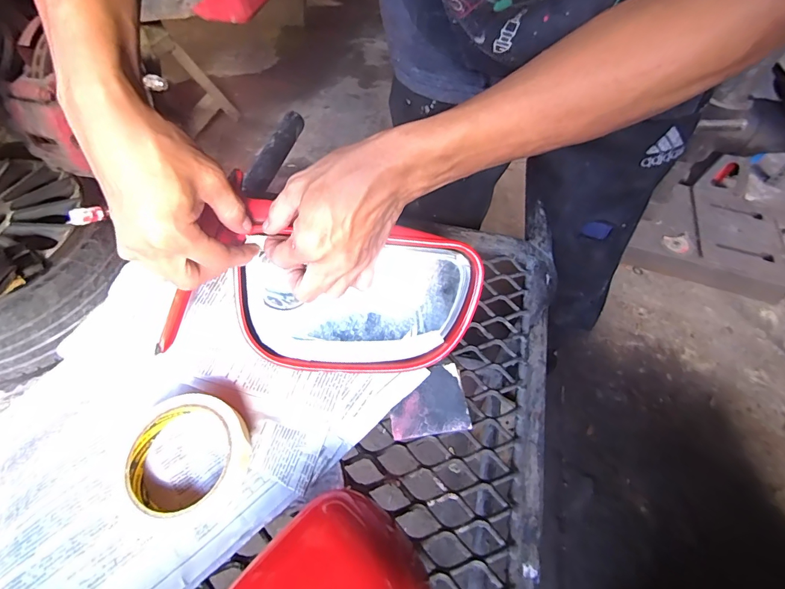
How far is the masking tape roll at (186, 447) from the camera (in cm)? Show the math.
Opposite edges: (127, 455), (251, 455)
Real size: about 10.1 cm
Size in pixels = 251 - 127 = 124 px
Focal length: about 400 px
Distance from the camera = focal length * real size / size in pixels = 400 * 10.1 / 124 = 32.6 cm
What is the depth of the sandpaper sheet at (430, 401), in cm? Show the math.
Opposite edges: (389, 417), (467, 403)
Real size: about 7.0 cm
Size in pixels = sqrt((467 - 389)^2 + (417 - 403)^2) = 79 px
Distance from the camera = focal length * real size / size in pixels = 400 * 7.0 / 79 = 35.4 cm
